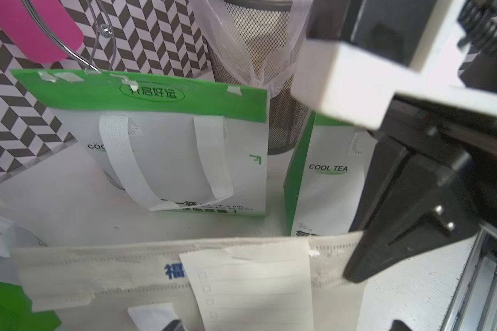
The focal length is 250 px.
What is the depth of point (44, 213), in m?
0.42
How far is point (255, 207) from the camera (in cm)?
40.8
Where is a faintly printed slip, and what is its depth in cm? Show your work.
Pixel: (251, 283)
Opposite edges: (204, 326), (312, 314)
Span in pixels = √((312 − 204)² + (326 − 314)²) = 109 px
Real span ≈ 7.2 cm
Depth = focal length × real span / span in pixels = 250 × 7.2 / 109 = 16.5 cm
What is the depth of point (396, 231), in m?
0.13
